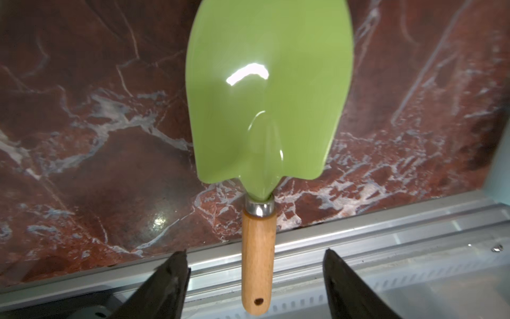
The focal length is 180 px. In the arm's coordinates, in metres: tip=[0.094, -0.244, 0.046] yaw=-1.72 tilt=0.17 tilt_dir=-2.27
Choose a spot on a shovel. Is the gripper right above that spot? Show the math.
Shovel: pixel (270, 55)
Going straight down, the gripper lands at: (250, 233)
Offset right in the picture ≈ 0.010 m
Offset up in the picture ≈ 0.087 m
Picture right, in the arm's axes = (cos(yaw), sin(yaw)) = (cos(-1.72), sin(-1.72)) = (-0.149, -0.989)
Picture up, in the arm's axes = (-sin(yaw), cos(yaw)) = (0.989, -0.149)
Move = offset right * picture right + offset up * picture up = 0.010 * (-0.149, -0.989) + 0.087 * (0.989, -0.149) = (0.085, -0.023) m
New position = tip + move = (0.094, -0.244) + (0.085, -0.023) = (0.179, -0.267) m
Length of the move = sqrt(0.085^2 + (-0.023)^2) = 0.088 m
Lined up (within 0.02 m)? 0.088 >= 0.02, so no
